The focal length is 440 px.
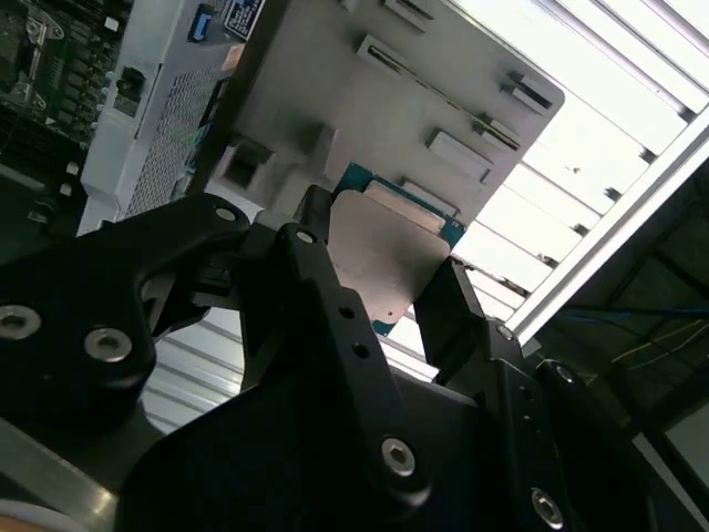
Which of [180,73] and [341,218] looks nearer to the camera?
[341,218]

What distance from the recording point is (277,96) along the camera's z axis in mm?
337

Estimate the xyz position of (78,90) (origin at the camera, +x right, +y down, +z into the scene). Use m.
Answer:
(-0.205, -0.129, 0.323)

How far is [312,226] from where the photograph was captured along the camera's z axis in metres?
0.121

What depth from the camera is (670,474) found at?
1222mm

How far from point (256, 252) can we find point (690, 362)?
184.0 cm

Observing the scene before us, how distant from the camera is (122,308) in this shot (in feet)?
0.220

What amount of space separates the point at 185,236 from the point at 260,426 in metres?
0.044

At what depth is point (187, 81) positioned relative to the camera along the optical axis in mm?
228

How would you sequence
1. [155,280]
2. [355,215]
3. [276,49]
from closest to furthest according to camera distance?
[155,280]
[355,215]
[276,49]

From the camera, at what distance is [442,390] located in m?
0.091

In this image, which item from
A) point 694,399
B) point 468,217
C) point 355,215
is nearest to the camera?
point 355,215

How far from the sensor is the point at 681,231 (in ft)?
4.029

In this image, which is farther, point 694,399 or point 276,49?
point 694,399

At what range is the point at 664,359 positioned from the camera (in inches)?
57.74

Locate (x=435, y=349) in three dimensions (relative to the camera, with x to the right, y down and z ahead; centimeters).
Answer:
(2.5, 2.6, 13.3)

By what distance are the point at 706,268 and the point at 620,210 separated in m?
1.212

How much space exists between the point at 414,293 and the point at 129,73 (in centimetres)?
14.9

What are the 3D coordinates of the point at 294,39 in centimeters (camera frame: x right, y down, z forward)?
(-4.3, -16.4, 31.8)

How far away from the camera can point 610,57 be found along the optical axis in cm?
32.9

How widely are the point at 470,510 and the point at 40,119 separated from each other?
0.404 metres

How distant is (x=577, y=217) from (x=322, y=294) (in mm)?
372

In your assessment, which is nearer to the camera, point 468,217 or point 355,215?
point 355,215
